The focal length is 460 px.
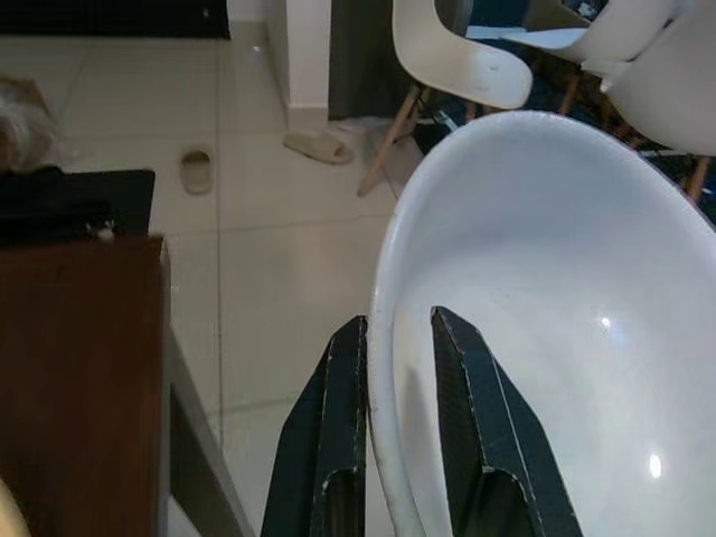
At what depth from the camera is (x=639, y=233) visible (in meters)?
0.15

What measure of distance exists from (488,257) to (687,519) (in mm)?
92

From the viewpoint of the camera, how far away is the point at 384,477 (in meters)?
0.08

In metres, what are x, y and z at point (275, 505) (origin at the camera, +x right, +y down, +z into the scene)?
(-0.012, 0.034, 0.065)

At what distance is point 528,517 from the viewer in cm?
6.3

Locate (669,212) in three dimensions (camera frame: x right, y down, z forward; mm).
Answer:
(97, -18, 142)

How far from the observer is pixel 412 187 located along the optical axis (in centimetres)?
10.0

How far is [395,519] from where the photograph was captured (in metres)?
0.08

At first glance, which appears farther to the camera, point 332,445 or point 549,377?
point 549,377

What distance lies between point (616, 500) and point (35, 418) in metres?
0.23

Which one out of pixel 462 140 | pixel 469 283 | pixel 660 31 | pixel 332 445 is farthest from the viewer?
pixel 660 31

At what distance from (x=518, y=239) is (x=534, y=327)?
0.097 feet

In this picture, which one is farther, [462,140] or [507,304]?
[507,304]

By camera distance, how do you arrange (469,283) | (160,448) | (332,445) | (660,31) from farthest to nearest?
1. (660,31)
2. (160,448)
3. (469,283)
4. (332,445)

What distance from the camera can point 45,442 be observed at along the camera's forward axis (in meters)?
0.20

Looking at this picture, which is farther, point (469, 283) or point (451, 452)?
point (469, 283)

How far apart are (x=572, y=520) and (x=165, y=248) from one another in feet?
0.87

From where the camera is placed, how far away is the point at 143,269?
0.863 ft

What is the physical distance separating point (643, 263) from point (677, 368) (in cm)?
3.5

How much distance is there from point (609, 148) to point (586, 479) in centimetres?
9.8

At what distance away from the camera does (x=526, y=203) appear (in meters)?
0.14

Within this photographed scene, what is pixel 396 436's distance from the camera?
81 millimetres

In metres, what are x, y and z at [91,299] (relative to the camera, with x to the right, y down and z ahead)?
(-0.146, 0.016, 0.246)
